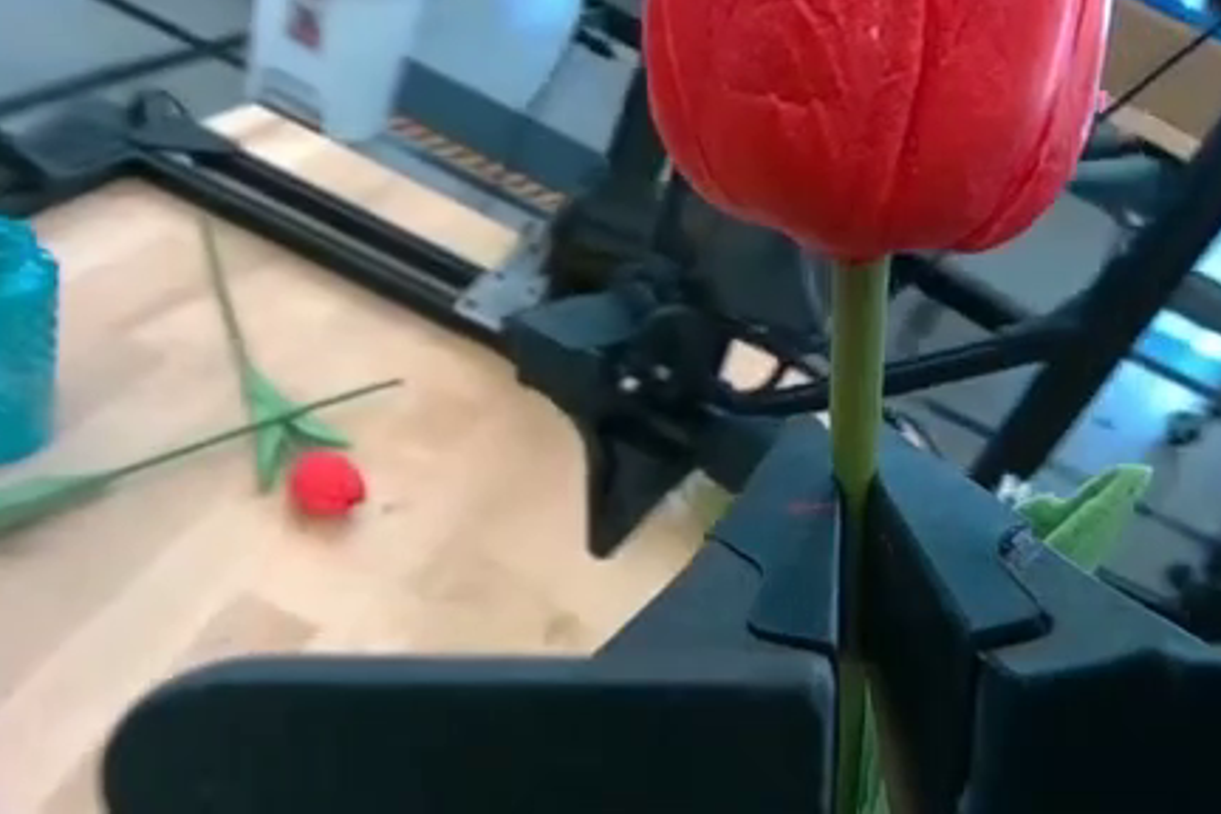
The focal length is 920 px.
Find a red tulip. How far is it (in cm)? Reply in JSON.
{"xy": [877, 7], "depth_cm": 7.8}
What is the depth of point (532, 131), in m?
3.097
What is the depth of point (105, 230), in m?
0.675
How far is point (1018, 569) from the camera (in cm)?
6.8
